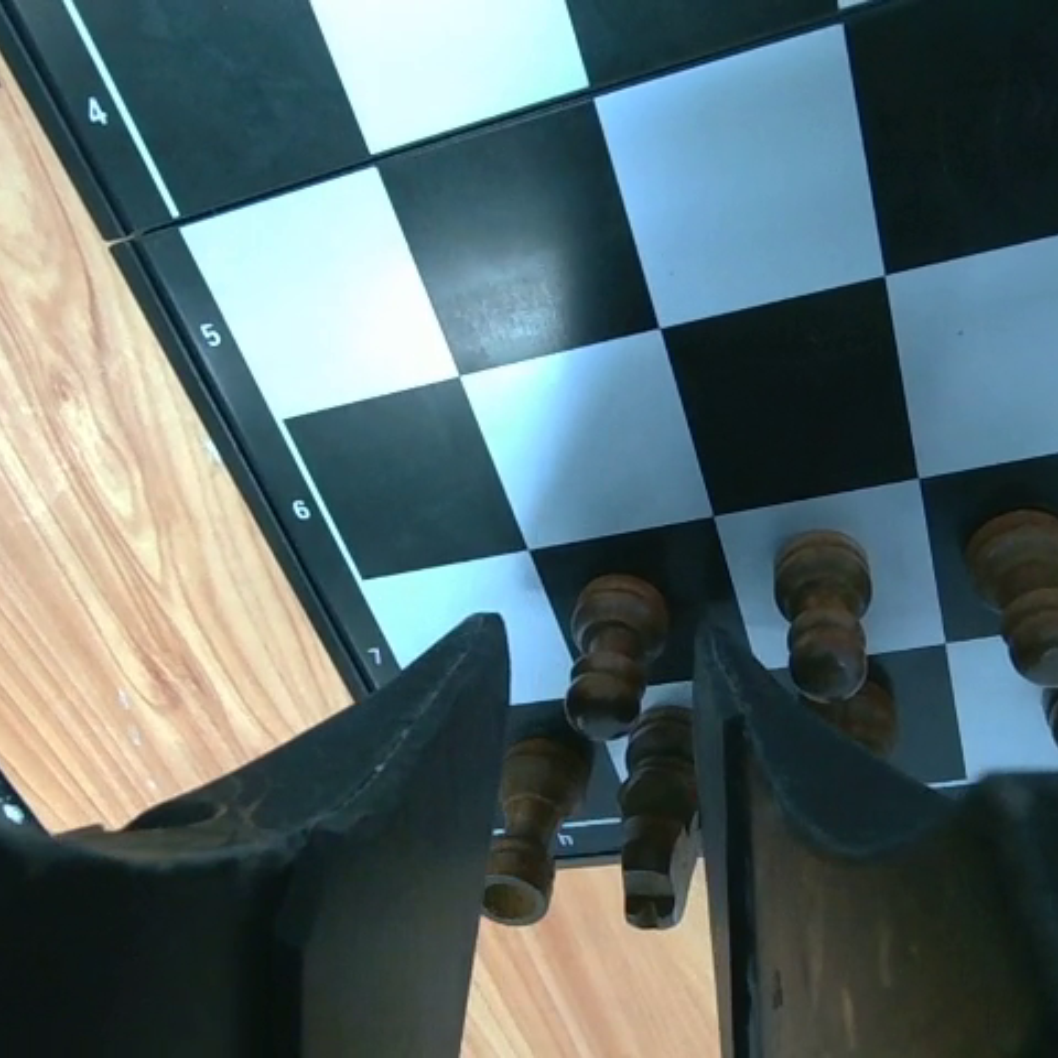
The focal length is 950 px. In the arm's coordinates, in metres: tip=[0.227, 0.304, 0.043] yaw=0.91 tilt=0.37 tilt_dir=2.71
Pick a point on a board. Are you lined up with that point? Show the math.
Board: at (887, 270)
Going straight down, the gripper lands at: (598, 632)
Offset right in the picture ≈ 0.039 m
Offset up in the picture ≈ 0.056 m
Picture right, in the arm's axes = (cos(yaw), sin(yaw)) = (cos(0.91), sin(0.91)) = (0.614, 0.790)
Picture up, in the arm's axes = (-sin(yaw), cos(yaw)) = (-0.790, 0.614)
Move = offset right × picture right + offset up × picture up = 0.039 × (0.614, 0.790) + 0.056 × (-0.790, 0.614) = (-0.020, 0.065) m
Target = tip + move = (0.227, 0.304) + (-0.020, 0.065) = (0.207, 0.369) m
Distance to move = √((-0.020)² + 0.065²) = 0.068 m
Lined up (within 0.02 m)? 0.068 ≥ 0.02, so no
